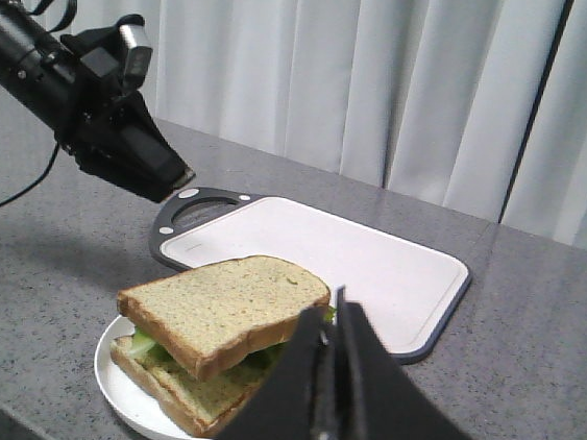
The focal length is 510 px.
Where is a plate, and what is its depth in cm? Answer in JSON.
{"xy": [140, 410], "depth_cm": 35.3}
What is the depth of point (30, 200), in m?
0.632
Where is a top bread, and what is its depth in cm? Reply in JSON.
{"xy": [223, 311], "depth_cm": 36.7}
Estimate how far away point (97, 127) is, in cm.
40.9
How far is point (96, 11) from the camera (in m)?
1.058
